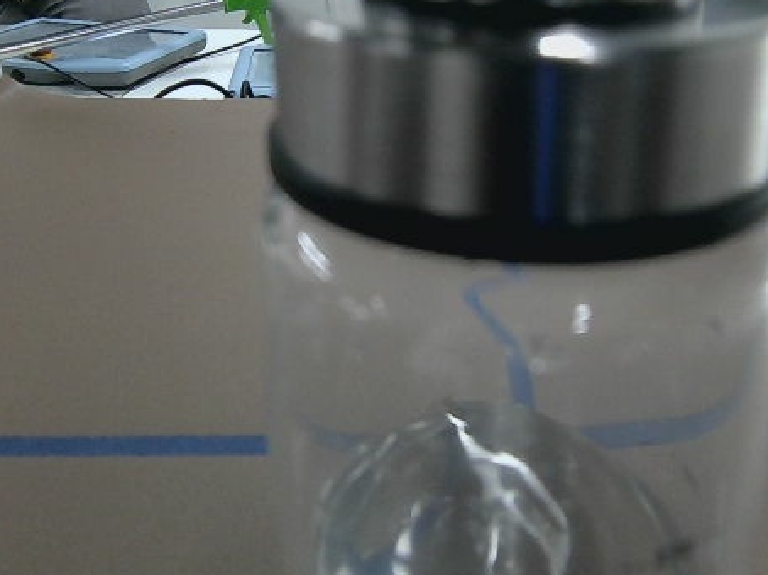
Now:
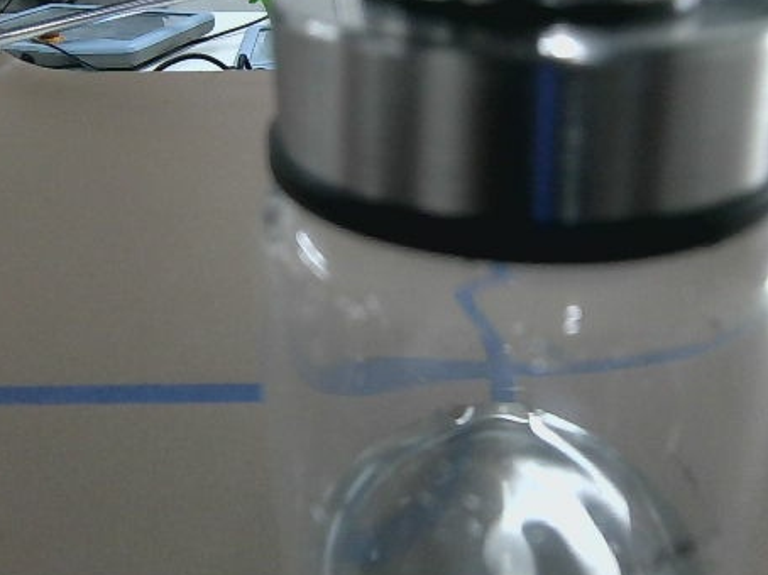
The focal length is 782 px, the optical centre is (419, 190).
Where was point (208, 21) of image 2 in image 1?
[201, 39]
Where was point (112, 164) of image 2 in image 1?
[123, 197]
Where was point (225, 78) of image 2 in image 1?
[227, 107]
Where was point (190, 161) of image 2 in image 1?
[202, 194]
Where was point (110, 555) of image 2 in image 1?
out of view
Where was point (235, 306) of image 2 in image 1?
[261, 351]
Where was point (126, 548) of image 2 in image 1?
out of view
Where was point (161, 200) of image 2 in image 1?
[176, 236]
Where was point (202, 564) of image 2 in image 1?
out of view
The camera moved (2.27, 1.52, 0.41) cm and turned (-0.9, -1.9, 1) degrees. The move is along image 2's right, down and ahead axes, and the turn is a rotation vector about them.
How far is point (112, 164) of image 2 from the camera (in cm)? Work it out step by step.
In image 1: (123, 197)
Lens distortion: small
Without the rotation = (123, 197) rotated by (0.9, 1.9, -1) degrees = (152, 190)
Disparity in x = 152 − 112 = 40 px
Pixels from centre = 152 − 419 = -267 px
Depth = (focal length × move right − pixels from centre × move ahead) ÷ disparity = (782 × 2.27 − (-267) × 0.41) ÷ 40 = (1775.14 − (-109.47)) ÷ 40 = 1884.61 ÷ 40 = 47.1 cm
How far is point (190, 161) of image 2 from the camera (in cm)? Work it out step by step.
In image 1: (202, 194)
Lens distortion: small
Without the rotation = (202, 194) rotated by (0.9, 1.9, -1) degrees = (230, 185)
Disparity in x = 230 − 190 = 40 px
Pixels from centre = 230 − 419 = -189 px
Depth = (focal length × move right − pixels from centre × move ahead) ÷ disparity = (782 × 2.27 − (-189) × 0.41) ÷ 40 = (1775.14 − (-77.49)) ÷ 40 = 1852.63 ÷ 40 = 46.3 cm
